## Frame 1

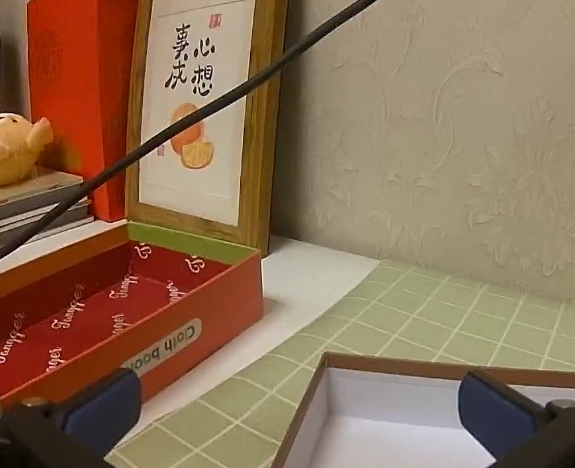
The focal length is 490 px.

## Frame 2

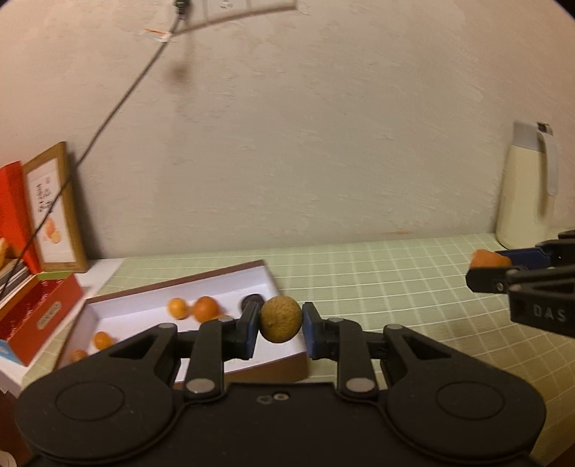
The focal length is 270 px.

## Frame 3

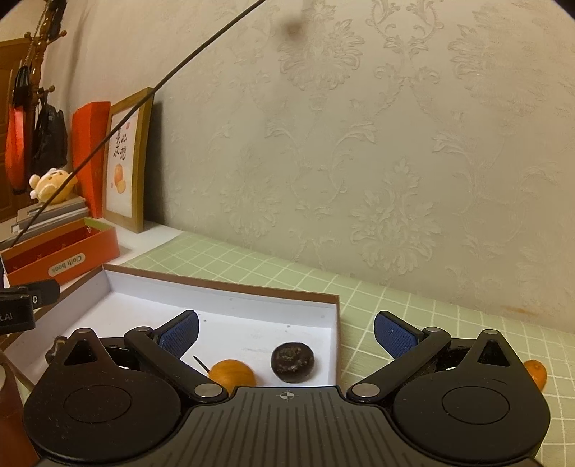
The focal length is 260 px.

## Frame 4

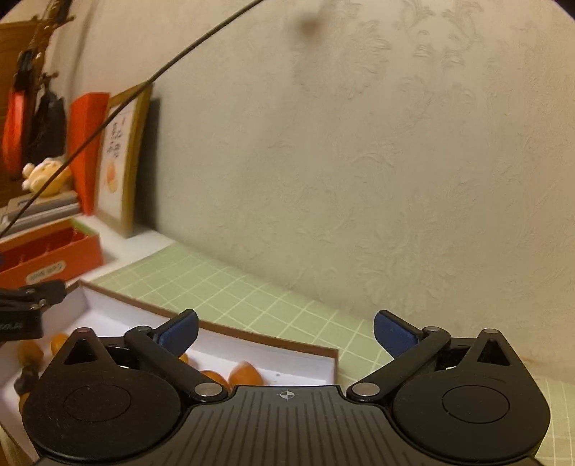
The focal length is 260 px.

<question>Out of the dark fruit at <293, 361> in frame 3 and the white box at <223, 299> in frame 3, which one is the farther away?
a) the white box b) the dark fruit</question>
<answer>a)</answer>
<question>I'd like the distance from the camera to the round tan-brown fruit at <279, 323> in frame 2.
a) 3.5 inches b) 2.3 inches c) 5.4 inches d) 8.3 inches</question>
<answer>c)</answer>
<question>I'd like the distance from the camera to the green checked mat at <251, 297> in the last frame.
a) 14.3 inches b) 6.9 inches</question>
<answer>a)</answer>
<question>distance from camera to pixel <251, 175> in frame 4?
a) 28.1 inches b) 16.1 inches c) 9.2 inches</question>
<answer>b)</answer>
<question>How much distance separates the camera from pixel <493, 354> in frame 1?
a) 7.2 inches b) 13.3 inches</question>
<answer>b)</answer>
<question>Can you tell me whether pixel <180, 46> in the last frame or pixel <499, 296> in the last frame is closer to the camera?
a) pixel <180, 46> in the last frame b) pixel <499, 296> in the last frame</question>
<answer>b)</answer>
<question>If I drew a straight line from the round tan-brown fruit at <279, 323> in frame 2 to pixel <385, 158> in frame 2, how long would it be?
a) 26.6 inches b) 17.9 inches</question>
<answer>b)</answer>
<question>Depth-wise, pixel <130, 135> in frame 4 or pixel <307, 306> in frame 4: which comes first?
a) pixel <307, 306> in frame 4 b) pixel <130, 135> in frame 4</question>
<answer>a)</answer>
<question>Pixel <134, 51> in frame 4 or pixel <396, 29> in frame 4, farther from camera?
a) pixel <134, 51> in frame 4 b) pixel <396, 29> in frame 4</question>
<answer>a)</answer>
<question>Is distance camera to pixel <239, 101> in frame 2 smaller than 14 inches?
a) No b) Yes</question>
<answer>a)</answer>
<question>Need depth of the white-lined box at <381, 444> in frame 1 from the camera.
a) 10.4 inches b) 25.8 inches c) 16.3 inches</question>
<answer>a)</answer>
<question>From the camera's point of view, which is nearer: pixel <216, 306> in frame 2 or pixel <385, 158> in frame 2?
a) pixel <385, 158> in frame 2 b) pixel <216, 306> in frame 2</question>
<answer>b)</answer>
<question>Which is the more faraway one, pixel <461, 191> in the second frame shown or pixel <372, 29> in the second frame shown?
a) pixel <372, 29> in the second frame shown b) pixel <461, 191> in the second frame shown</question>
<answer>b)</answer>
